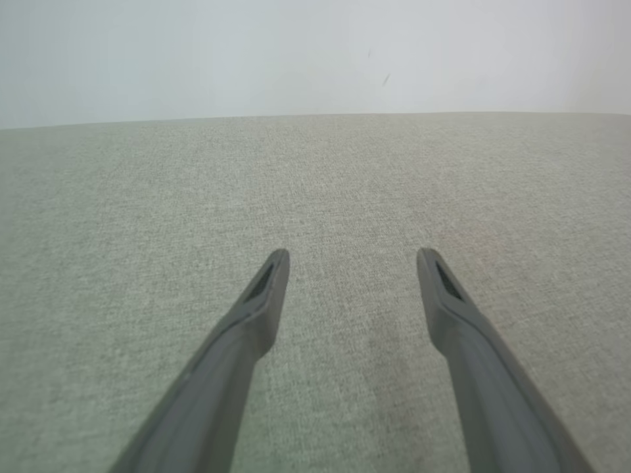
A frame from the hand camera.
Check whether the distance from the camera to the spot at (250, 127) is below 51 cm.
Yes.
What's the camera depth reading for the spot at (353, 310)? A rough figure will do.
13 cm.
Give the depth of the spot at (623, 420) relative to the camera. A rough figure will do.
Somewhere near 10 cm.
